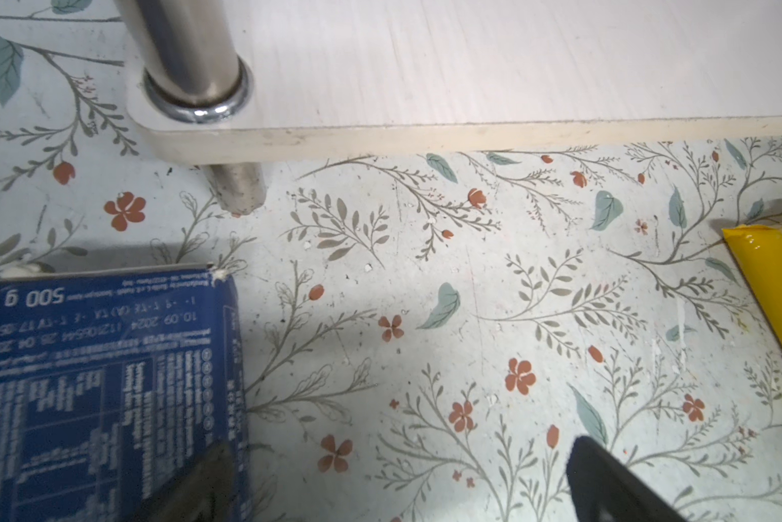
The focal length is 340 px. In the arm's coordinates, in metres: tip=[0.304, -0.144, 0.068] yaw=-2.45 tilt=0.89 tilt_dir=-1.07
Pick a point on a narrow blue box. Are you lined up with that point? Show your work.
Narrow blue box: pixel (98, 389)
Spot straight below the gripper: (371, 441)
Offset right in the picture ≈ -0.088 m
Offset up in the picture ≈ 0.016 m
Picture right, in the arm's axes = (cos(yaw), sin(yaw)) = (cos(-2.45), sin(-2.45)) = (-0.770, -0.638)
Picture up, in the arm's axes = (-sin(yaw), cos(yaw)) = (0.638, -0.770)
Move = offset right · picture right + offset up · picture up = -0.088 · (-0.770, -0.638) + 0.016 · (0.638, -0.770) = (0.078, 0.044) m
Goal = tip + move = (0.304, -0.144) + (0.078, 0.044) = (0.382, -0.100) m
Length of the move = √(0.078² + 0.044²) = 0.090 m
Lined up (within 0.02 m)? 0.090 ≥ 0.02, so no
